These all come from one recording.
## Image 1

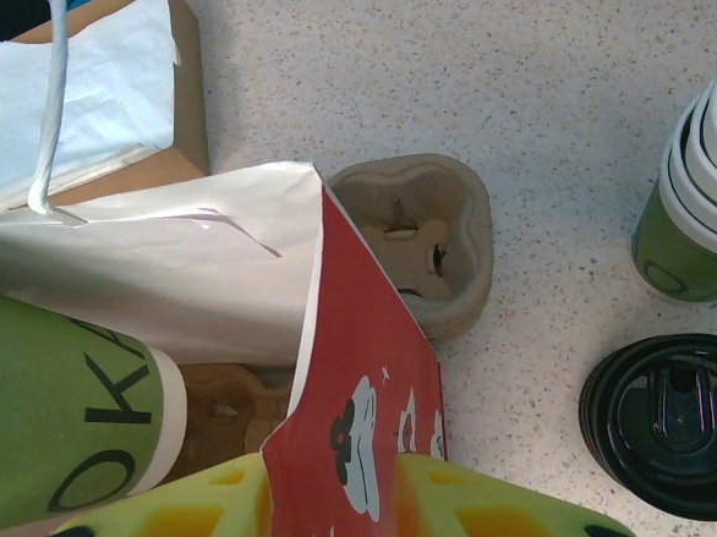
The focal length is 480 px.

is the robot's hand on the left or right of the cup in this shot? right
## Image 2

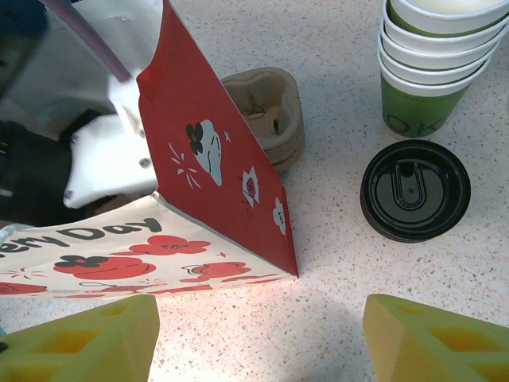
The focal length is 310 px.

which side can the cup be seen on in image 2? right
